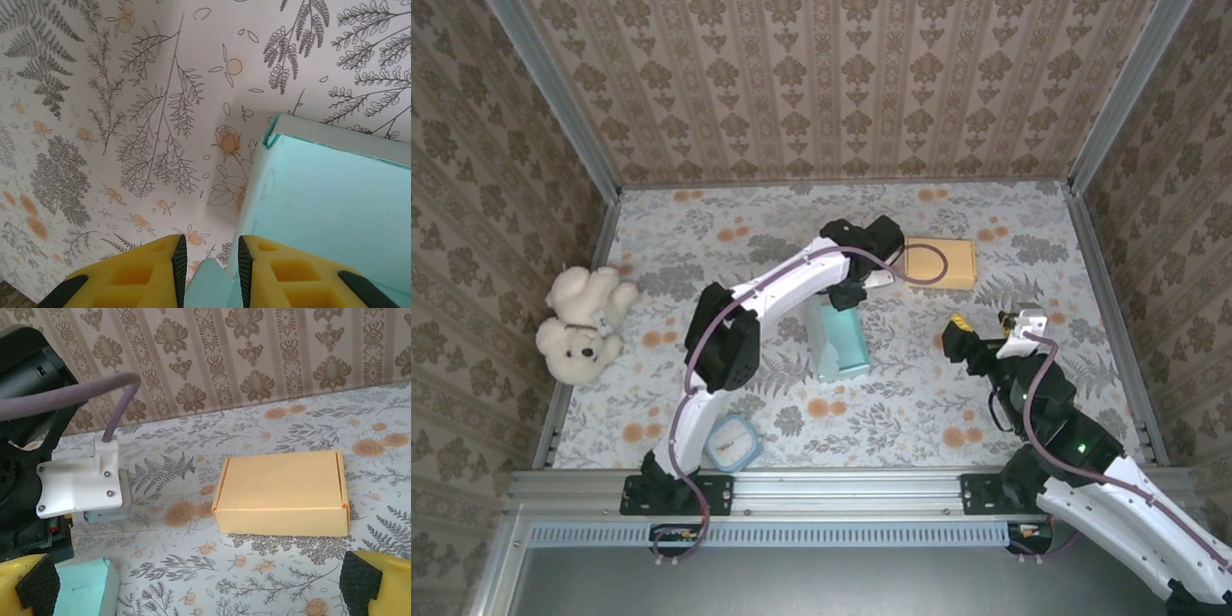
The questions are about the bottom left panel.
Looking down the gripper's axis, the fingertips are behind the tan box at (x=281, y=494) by 250 millimeters.
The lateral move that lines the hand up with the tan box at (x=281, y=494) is 101 millimeters to the right.
